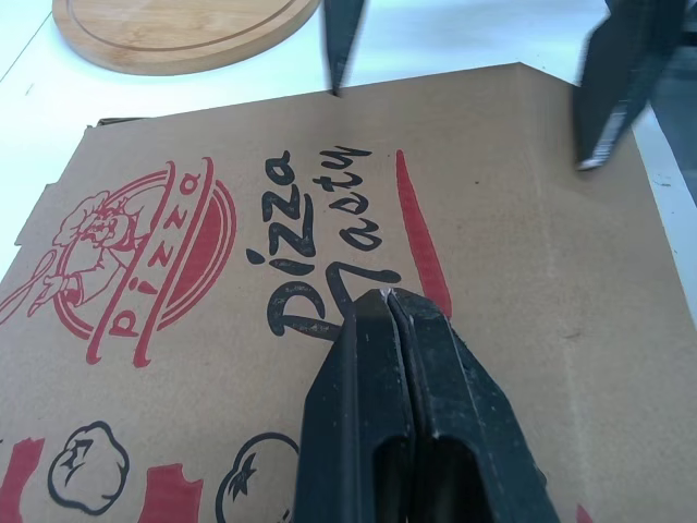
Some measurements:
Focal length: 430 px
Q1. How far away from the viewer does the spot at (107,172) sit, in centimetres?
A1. 17.1 cm

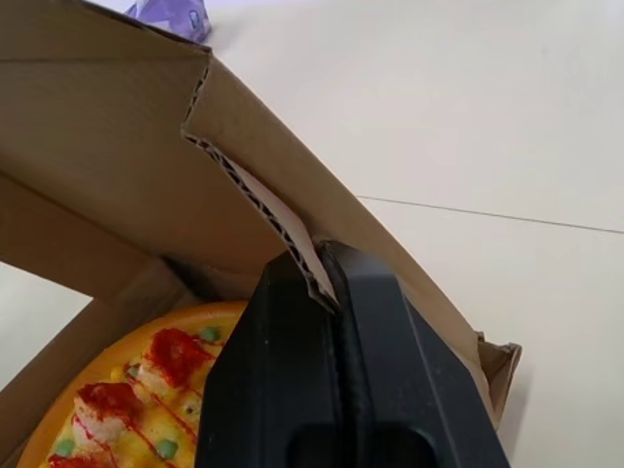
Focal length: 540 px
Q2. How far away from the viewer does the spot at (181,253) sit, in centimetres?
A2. 26.3 cm

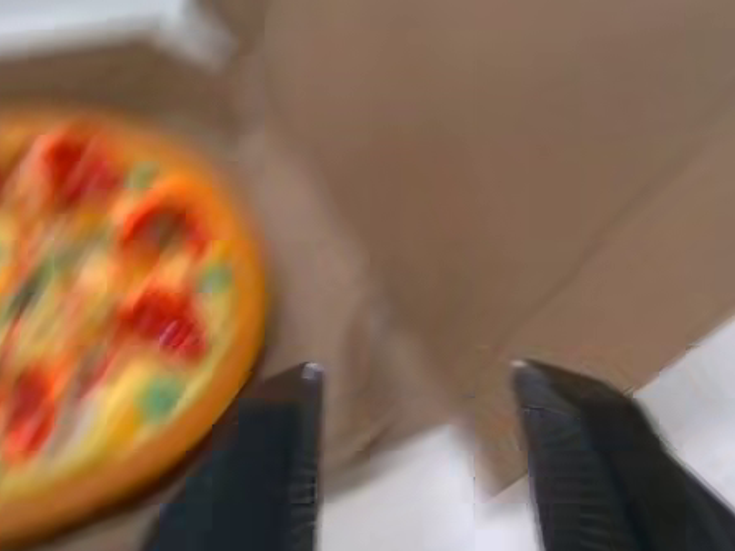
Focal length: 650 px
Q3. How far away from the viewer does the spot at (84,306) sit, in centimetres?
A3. 21.4 cm

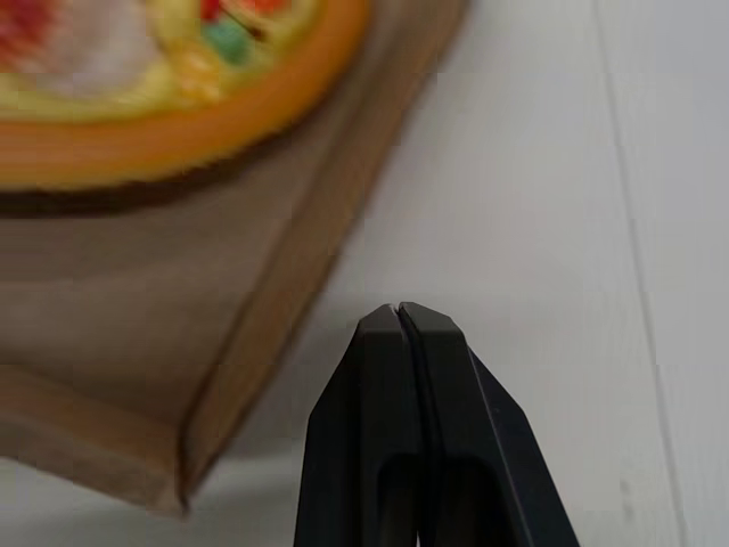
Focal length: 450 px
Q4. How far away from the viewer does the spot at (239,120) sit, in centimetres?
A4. 10.7 cm

